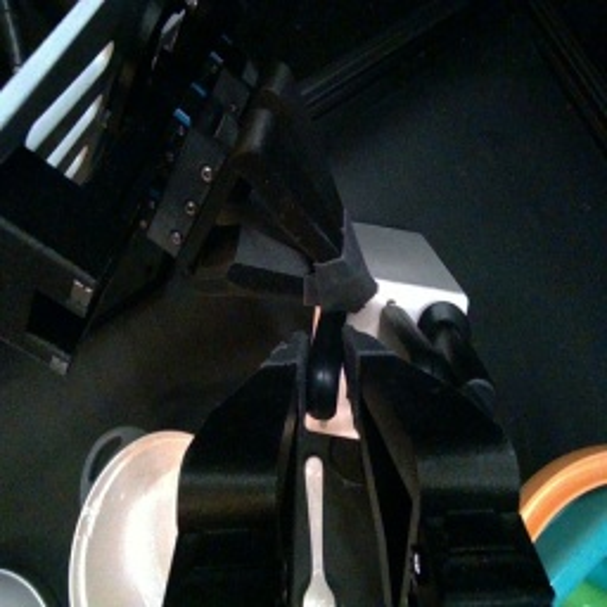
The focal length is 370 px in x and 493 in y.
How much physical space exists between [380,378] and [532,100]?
1.230 feet

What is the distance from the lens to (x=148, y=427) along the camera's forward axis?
0.999ft

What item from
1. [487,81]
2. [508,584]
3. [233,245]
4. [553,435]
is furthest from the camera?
[487,81]

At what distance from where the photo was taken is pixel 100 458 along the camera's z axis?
0.262 meters

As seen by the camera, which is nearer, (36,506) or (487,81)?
(36,506)

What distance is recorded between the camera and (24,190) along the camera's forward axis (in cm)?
7.7

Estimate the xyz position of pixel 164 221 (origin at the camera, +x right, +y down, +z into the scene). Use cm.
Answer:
(-4.7, -2.0, 12.5)

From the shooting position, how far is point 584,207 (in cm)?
33.7

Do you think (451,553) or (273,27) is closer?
(451,553)

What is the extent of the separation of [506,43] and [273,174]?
389 millimetres

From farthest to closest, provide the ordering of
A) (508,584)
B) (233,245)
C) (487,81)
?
(487,81)
(233,245)
(508,584)

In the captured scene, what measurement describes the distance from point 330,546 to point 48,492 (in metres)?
0.227

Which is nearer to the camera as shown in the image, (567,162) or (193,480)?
(193,480)

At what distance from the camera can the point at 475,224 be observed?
0.338 m

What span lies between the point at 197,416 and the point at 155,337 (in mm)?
65

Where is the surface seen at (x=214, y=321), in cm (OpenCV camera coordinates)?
(-7.9, 1.3, 32.4)

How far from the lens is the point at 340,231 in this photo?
143 millimetres

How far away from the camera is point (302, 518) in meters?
0.283

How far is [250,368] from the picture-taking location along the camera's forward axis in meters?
0.313

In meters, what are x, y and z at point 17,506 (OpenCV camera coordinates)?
(-0.229, 0.122, 0.294)

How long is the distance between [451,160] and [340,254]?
10.35 inches

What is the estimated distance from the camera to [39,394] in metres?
0.315
